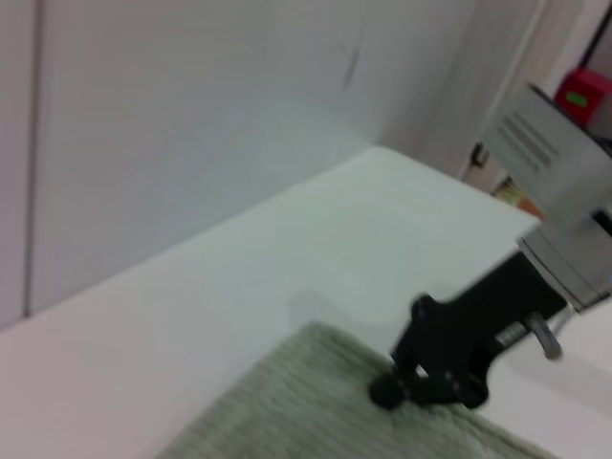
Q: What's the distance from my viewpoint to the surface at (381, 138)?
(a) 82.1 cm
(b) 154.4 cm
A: (a)
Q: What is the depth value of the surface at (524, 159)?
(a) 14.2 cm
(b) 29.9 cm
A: (b)
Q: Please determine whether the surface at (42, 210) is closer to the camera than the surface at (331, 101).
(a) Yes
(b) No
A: (a)
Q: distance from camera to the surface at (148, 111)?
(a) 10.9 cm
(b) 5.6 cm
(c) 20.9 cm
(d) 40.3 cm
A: (d)
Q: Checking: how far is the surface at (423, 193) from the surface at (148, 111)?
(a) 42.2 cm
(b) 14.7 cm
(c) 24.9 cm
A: (a)
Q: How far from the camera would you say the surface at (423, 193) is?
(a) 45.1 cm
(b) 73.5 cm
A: (b)
